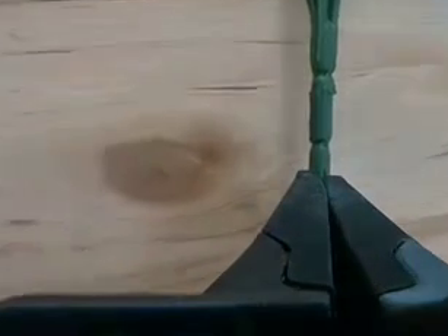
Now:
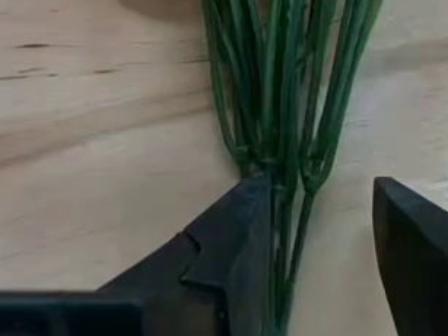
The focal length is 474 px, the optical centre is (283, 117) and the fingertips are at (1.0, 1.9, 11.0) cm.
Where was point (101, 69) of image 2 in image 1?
[83, 245]
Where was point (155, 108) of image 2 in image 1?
[134, 281]
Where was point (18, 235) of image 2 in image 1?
out of view
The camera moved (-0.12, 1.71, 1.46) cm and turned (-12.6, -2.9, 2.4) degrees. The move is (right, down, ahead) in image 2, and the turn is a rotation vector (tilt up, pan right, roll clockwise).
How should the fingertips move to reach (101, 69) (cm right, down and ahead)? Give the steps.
Same point in image 1: (83, 245)
Lens distortion: small
With the camera's turn undone = (83, 245) rotated by (12.6, 2.9, -2.4) degrees = (120, 144)
Shift in y = 144 − 69 = 75 px
Pixels from centre = 144 − 117 = 27 px
Depth = (focal length × move down − pixels from centre × move ahead) / shift = (474 × 1.71 − 27 × 1.46) / 75 = (810.54 − 39.42) / 75 = 771.12 / 75 = 10.3 cm
Right of the camera = (x − centre x) × depth / focal length = (101 − 283) × 10.3 / 474 = -4.0 cm
Down from the camera = (y − centre y) × depth / focal length = (69 − 117) × 10.3 / 474 = -1.0 cm
From the fingertips = (right, down, depth) − fingertips = (-4.0, -1.0, 10.3) − (1.0, 1.9, 11.0) = (-5.0, -2.9, -0.7) cm
Is that point where the fingertips would close? no
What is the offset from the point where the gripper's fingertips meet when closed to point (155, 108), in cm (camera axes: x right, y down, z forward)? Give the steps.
Same point in image 1: (134, 281)
Lens distortion: small
With the camera's turn undone = (134, 281) rotated by (12.6, 2.9, -2.4) degrees = (171, 175)
Shift in y = 175 − 108 = 67 px
Pixels from centre = 175 − 117 = 58 px
Depth = (focal length × move down − pixels from centre × move ahead) / shift = (474 × 1.71 − 58 × 1.46) / 67 = (810.54 − 84.68) / 67 = 725.86 / 67 = 10.8 cm
Right of the camera = (x − centre x) × depth / focal length = (155 − 283) × 10.8 / 474 = -2.9 cm
Down from the camera = (y − centre y) × depth / focal length = (108 − 117) × 10.8 / 474 = -0.2 cm
From the fingertips = (right, down, depth) − fingertips = (-2.9, -0.2, 10.8) − (1.0, 1.9, 11.0) = (-3.9, -2.1, -0.2) cm
Is that point where the fingertips would close? no
